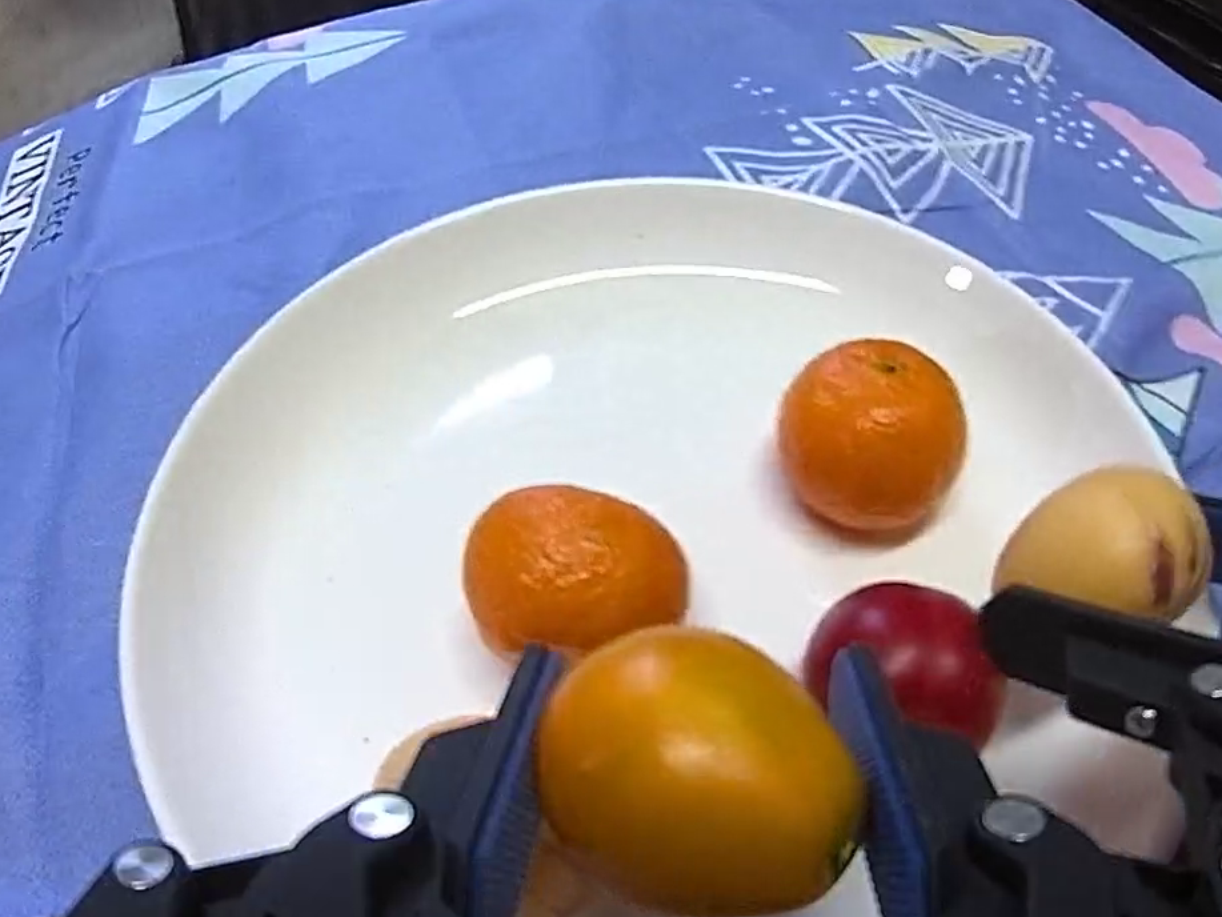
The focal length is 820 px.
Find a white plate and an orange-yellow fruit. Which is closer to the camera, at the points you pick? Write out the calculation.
White plate: pixel (616, 337), depth ~ 24.3 cm
Orange-yellow fruit: pixel (564, 565), depth ~ 14.8 cm
Compare the depths: 14.8 < 24.3
Answer: orange-yellow fruit
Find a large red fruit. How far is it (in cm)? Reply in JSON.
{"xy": [920, 632], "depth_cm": 14.4}
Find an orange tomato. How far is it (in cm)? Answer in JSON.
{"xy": [697, 783], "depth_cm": 8.7}
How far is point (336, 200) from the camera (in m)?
0.298
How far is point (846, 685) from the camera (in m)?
0.110
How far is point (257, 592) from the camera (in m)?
0.176
